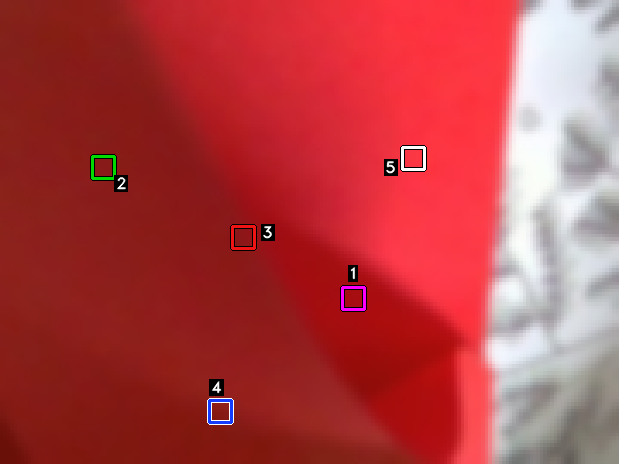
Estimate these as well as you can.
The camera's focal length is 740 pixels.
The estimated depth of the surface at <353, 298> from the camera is 8.1 centimetres.
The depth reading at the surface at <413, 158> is 8.0 centimetres.
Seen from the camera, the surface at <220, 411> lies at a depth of 7.3 centimetres.
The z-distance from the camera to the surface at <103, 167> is 5.7 centimetres.
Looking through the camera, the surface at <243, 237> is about 6.8 centimetres away.
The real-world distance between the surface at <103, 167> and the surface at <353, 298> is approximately 3.4 centimetres.
